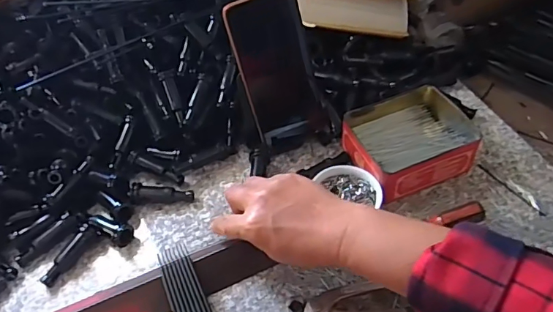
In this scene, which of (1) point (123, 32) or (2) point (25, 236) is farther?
(1) point (123, 32)

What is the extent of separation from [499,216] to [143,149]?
1.299ft

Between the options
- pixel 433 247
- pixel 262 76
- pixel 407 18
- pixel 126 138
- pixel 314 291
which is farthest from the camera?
pixel 262 76

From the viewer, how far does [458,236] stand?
1.044 ft

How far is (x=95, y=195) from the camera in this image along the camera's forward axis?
507mm

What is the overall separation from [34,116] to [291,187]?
0.300 m

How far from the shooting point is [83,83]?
54.5cm

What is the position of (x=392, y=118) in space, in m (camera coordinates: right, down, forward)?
(0.144, -0.047, 0.571)

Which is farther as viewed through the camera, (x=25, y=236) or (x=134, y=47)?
(x=134, y=47)

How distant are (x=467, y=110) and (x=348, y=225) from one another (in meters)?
0.299

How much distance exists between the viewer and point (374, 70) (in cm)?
57.7

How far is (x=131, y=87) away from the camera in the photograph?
0.560 metres

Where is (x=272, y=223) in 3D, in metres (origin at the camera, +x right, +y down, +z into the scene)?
(-0.003, 0.055, 0.376)

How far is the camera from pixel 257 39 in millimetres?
758

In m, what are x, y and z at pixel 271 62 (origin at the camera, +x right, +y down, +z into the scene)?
(-0.009, -0.155, 0.765)

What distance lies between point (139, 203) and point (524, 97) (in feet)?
1.708

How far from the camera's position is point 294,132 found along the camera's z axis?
582 mm

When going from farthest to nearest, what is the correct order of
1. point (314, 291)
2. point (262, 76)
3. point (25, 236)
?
point (262, 76) → point (25, 236) → point (314, 291)

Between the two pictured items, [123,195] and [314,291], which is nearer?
[314,291]

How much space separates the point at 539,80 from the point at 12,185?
26.40 inches

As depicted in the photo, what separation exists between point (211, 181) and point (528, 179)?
13.79 inches

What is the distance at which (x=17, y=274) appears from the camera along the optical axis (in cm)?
46.2

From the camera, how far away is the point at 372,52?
606mm
